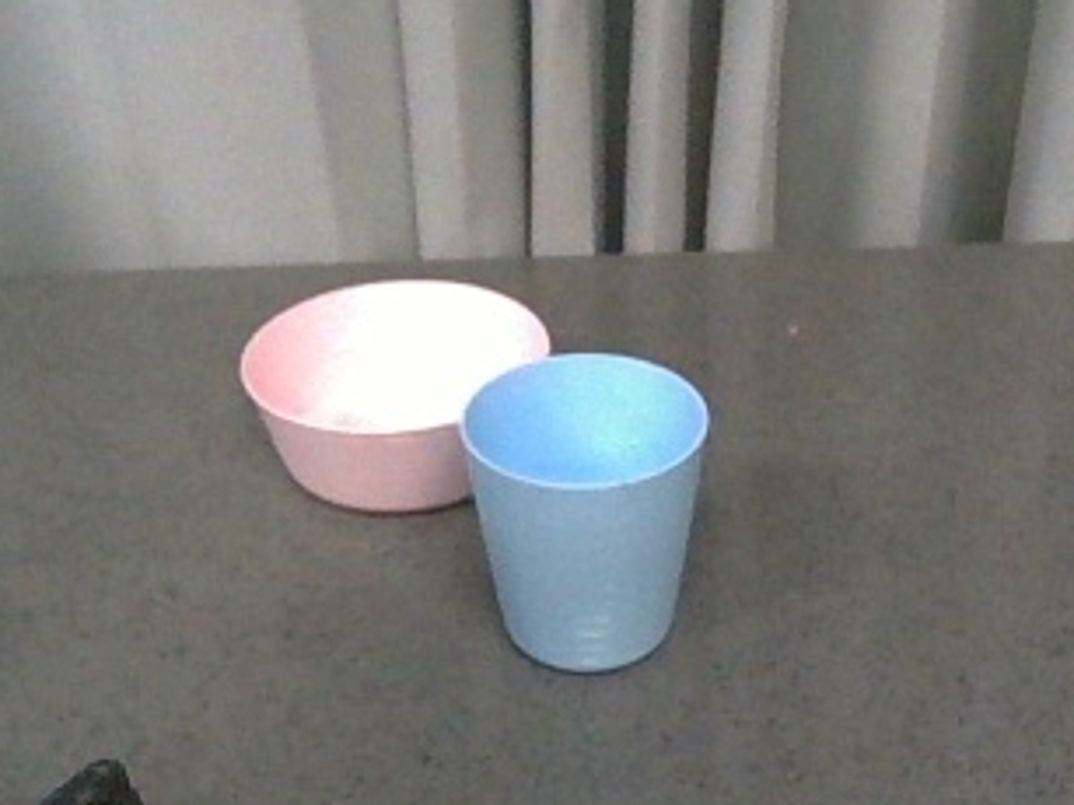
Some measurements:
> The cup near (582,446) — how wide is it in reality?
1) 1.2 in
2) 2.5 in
2
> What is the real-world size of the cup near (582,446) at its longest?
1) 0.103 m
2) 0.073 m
1
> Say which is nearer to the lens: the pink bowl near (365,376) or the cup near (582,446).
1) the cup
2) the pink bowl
1
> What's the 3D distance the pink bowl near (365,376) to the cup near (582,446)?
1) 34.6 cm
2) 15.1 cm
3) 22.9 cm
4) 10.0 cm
2
